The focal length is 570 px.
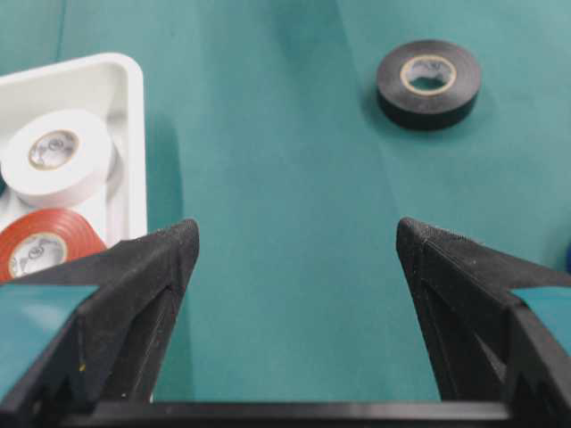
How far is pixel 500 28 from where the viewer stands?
0.428 metres

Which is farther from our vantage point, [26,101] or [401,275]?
[26,101]

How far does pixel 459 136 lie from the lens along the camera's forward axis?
0.380 metres

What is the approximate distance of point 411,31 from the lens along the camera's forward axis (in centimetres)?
43.9

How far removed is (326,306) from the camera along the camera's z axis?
1.081ft

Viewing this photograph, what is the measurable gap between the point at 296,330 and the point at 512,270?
8.74 inches

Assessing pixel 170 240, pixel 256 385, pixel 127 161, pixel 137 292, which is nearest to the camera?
pixel 137 292

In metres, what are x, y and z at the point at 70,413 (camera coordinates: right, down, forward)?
(-0.035, 0.034, 0.095)

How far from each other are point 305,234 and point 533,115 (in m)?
0.175

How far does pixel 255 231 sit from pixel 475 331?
0.261 m

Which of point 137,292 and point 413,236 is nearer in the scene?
point 137,292

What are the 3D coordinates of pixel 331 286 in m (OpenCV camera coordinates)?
(0.032, 0.045, 0.335)

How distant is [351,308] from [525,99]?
19.4 cm

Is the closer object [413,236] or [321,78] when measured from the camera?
[413,236]

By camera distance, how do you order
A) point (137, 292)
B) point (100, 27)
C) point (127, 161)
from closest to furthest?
point (137, 292) → point (127, 161) → point (100, 27)

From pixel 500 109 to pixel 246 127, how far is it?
17.7cm

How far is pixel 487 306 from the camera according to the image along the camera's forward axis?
0.332ft

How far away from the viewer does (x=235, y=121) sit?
416 mm

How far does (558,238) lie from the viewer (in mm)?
331

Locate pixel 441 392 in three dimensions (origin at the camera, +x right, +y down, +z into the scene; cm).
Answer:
(3.8, 4.2, 13.0)

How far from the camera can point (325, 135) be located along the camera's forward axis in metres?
0.397

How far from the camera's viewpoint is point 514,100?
390 mm

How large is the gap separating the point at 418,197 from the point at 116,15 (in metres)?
0.319
